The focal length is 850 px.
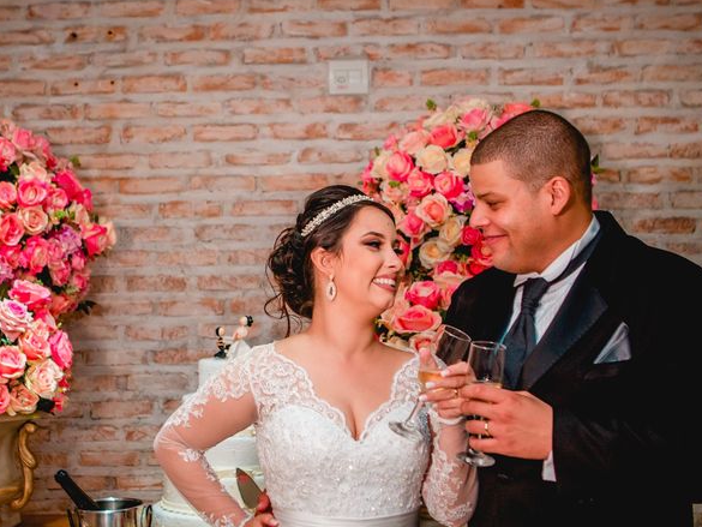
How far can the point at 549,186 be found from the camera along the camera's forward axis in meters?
2.26

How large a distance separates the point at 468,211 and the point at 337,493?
1.03 meters

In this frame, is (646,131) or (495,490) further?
(646,131)

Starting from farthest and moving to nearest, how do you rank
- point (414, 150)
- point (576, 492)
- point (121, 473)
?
point (121, 473) > point (414, 150) > point (576, 492)

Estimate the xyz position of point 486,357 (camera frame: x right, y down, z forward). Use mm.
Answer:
(298, 207, 1917)

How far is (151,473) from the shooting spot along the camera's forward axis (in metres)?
3.57

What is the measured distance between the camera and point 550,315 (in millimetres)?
2283

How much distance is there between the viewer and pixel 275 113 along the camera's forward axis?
141 inches

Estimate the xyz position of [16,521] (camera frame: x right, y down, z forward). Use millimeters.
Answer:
(-1275, 984, 3157)

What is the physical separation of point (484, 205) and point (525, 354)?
0.41 metres

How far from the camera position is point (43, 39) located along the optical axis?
11.5ft

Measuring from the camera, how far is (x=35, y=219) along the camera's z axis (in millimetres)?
2882

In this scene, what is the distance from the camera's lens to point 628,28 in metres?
3.64

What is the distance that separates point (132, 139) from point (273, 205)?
661 millimetres

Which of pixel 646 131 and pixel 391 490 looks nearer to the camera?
pixel 391 490

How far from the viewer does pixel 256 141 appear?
3576mm

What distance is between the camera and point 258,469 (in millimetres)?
2872

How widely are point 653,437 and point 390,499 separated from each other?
666 mm

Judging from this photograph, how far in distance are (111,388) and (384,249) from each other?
1.73 m

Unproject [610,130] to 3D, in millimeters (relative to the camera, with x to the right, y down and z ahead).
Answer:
(1071, -554, 3639)

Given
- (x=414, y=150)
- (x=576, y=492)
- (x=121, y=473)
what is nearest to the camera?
(x=576, y=492)

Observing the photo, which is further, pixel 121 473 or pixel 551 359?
pixel 121 473

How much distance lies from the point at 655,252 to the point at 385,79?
1.65 meters
